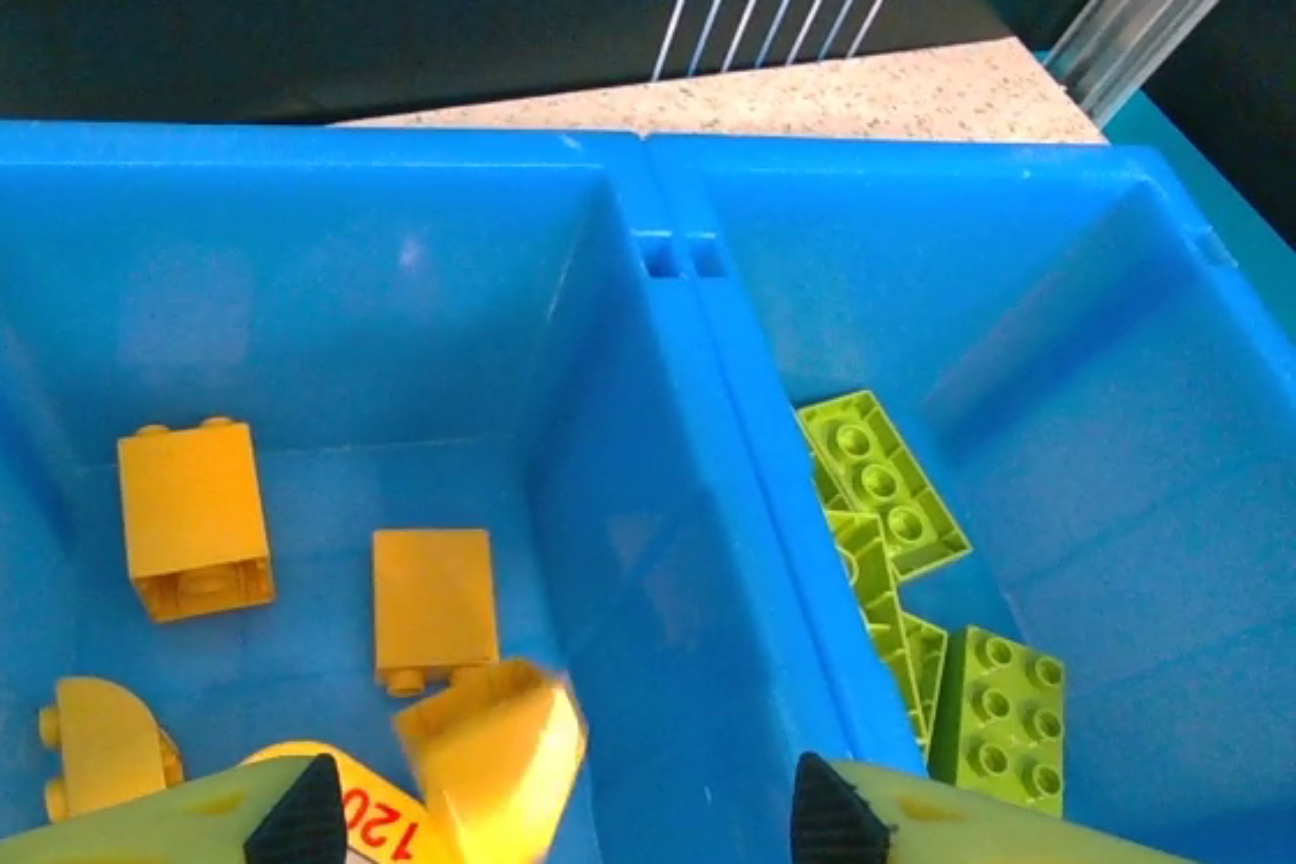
**Question:** Please, the length of the green brick @ x=858, y=442?
**Answer:** 6.4 cm

**Question:** The green brick @ x=858, y=442 to the shallow blue plastic tray @ x=1068, y=347, how far?
**Answer:** 6.9 cm

